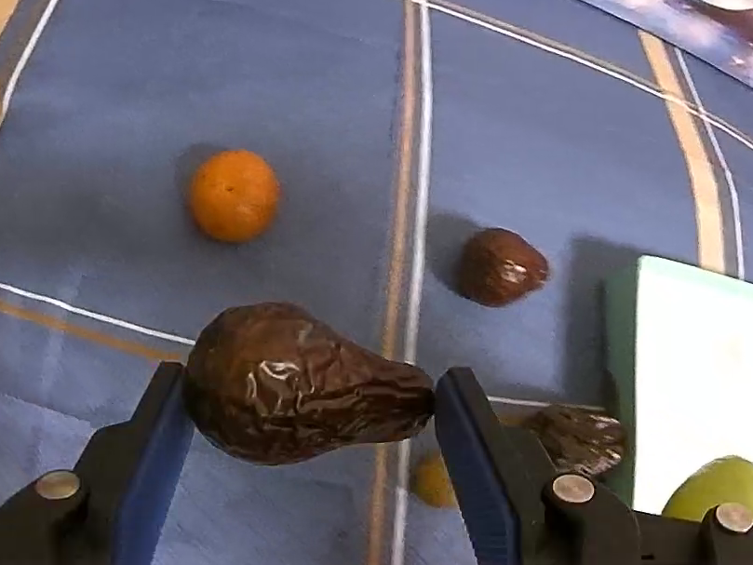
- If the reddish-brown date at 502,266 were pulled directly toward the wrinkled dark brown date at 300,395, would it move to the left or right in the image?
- left
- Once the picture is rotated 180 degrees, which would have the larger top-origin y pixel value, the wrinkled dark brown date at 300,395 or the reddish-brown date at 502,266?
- the reddish-brown date
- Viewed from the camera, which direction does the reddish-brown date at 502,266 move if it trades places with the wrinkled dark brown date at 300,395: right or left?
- left
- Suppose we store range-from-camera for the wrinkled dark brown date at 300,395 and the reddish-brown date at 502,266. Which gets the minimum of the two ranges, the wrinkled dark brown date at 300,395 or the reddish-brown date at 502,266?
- the wrinkled dark brown date
